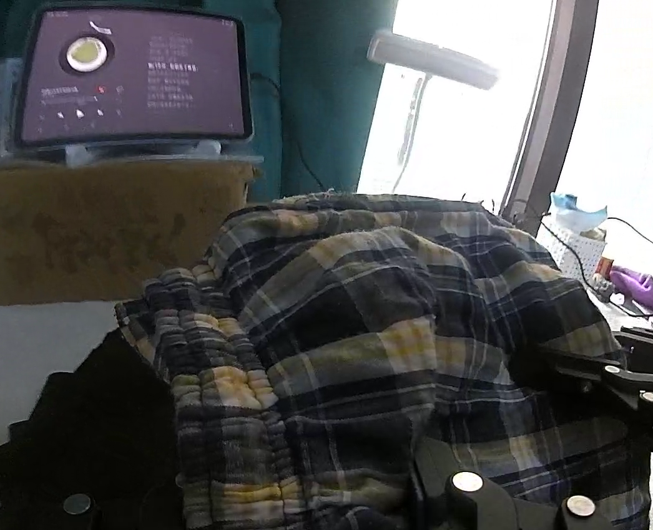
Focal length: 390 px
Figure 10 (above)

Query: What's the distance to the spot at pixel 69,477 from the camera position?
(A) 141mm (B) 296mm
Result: (A) 141mm
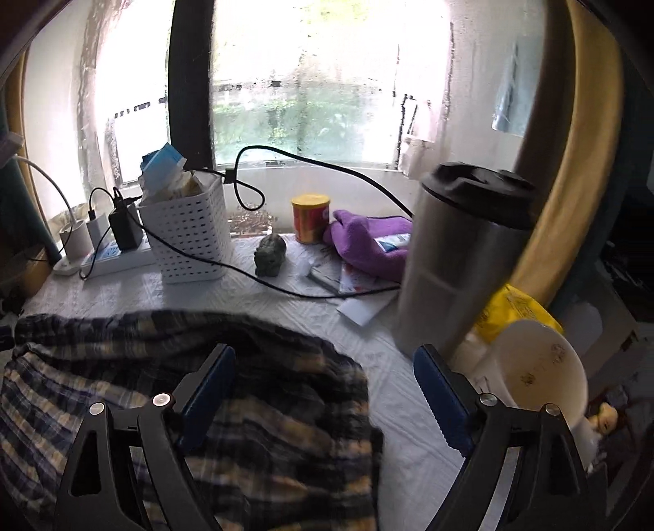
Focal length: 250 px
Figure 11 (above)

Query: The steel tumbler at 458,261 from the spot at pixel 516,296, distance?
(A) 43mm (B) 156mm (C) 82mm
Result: (B) 156mm
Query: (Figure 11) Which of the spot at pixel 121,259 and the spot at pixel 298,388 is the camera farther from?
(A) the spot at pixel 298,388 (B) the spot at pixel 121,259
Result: (B) the spot at pixel 121,259
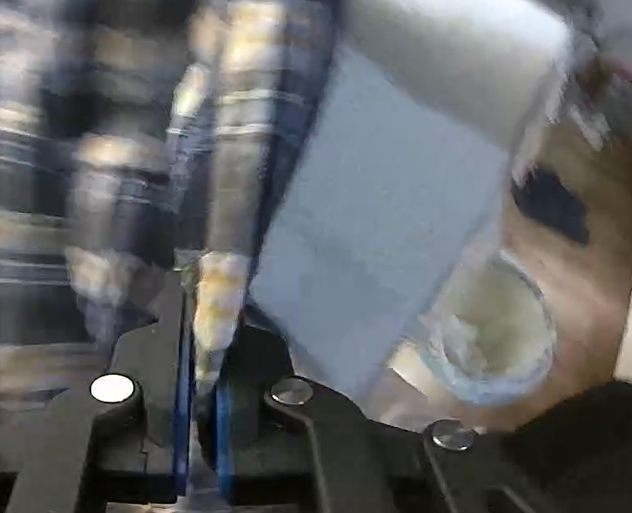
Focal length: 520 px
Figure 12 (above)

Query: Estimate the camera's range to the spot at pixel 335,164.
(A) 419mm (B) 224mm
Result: (B) 224mm
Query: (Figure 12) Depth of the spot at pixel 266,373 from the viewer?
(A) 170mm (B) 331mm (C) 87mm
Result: (C) 87mm
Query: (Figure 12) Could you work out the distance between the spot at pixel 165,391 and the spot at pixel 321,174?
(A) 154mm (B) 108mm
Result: (A) 154mm
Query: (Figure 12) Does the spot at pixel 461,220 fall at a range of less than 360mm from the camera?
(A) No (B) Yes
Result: (B) Yes
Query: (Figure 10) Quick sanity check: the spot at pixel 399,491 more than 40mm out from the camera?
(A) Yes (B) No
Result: (A) Yes
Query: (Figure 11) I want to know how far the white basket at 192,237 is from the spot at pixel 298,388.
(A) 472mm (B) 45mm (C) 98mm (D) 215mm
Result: (D) 215mm
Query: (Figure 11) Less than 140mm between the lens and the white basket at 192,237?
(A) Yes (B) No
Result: (B) No
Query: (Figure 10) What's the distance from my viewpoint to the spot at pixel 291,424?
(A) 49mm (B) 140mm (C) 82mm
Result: (C) 82mm
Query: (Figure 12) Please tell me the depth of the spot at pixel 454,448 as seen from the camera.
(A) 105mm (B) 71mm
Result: (B) 71mm
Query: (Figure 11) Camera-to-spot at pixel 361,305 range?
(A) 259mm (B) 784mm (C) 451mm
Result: (A) 259mm
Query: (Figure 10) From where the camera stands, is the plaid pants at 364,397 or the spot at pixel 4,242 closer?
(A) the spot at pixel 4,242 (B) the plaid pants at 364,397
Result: (B) the plaid pants at 364,397
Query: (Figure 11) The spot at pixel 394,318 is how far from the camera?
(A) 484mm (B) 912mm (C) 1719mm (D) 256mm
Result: (D) 256mm
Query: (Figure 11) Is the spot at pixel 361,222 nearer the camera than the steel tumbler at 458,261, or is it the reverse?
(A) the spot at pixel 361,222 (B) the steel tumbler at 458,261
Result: (B) the steel tumbler at 458,261
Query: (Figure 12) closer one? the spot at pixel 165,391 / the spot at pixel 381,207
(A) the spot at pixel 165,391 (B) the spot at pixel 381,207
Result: (A) the spot at pixel 165,391
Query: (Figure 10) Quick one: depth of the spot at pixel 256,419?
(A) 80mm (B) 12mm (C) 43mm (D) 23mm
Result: (A) 80mm
